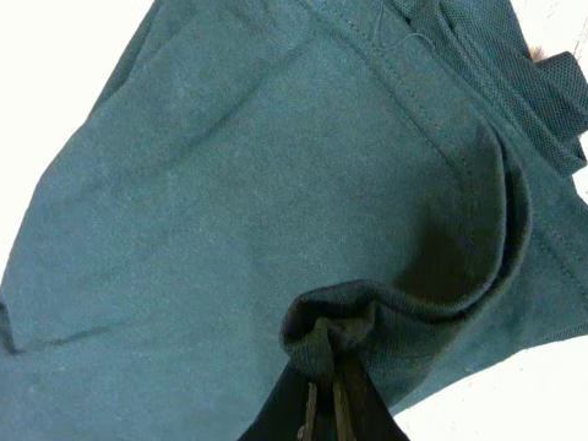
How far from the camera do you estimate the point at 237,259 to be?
0.625ft

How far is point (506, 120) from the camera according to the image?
127 millimetres

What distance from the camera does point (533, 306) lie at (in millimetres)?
148

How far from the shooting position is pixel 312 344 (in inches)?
3.31

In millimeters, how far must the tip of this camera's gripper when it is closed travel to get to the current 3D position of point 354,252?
80

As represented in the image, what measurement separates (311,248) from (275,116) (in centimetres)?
5.8

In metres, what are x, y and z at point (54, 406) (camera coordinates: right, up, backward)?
(-0.155, -0.121, -0.269)

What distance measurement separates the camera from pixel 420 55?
0.434ft

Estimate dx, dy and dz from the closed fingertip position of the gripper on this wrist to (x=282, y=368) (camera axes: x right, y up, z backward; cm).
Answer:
(-1.3, -4.1, -10.9)

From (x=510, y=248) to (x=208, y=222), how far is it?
0.420 ft

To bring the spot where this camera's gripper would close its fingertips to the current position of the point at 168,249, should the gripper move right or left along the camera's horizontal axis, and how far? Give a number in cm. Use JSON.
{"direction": "left", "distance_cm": 6.8}

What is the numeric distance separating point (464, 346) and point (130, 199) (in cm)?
16.5

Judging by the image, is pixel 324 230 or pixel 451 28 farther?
pixel 324 230

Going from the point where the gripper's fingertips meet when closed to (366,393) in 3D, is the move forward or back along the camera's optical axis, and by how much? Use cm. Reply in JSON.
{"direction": "back", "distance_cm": 2.9}

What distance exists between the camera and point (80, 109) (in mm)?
208

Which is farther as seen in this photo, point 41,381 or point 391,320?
point 41,381

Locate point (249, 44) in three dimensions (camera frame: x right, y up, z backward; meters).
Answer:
(-0.016, 0.066, -0.150)

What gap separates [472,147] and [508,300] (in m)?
0.063

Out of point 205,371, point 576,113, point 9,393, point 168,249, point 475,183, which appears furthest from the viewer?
point 9,393

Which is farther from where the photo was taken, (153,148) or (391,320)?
(153,148)

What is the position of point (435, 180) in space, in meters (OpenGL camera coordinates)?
(0.054, 0.015, -0.148)

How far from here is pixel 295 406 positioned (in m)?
0.063

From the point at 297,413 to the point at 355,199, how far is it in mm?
111

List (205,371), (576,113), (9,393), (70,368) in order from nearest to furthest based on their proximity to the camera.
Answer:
(576,113)
(205,371)
(70,368)
(9,393)

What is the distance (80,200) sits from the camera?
20.2 cm

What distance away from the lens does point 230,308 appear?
20.1cm

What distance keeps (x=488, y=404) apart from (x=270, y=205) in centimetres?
13.7
